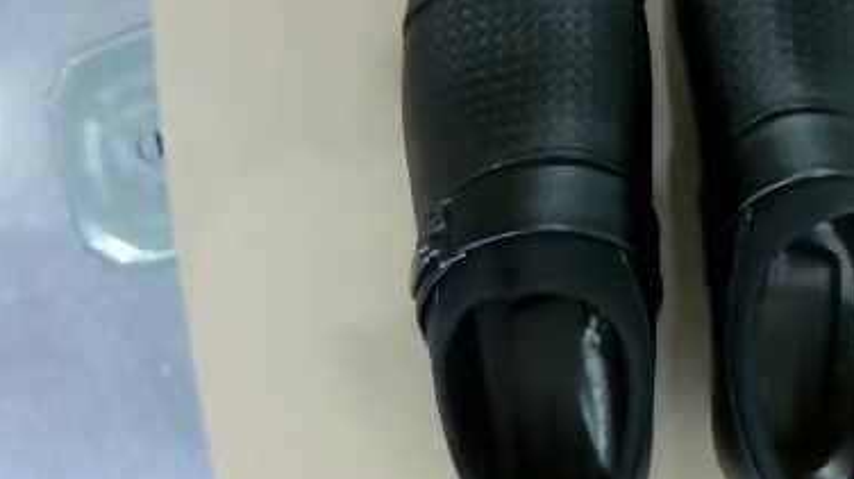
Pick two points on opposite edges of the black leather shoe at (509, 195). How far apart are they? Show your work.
True size ≈ 7.7 cm
Opposite edges: (415, 200), (651, 189)
Size in pixels = √((651 - 415)² + (200 - 189)²) = 236 px
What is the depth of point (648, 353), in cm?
24.3
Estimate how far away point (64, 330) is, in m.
1.432
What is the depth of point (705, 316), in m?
0.326
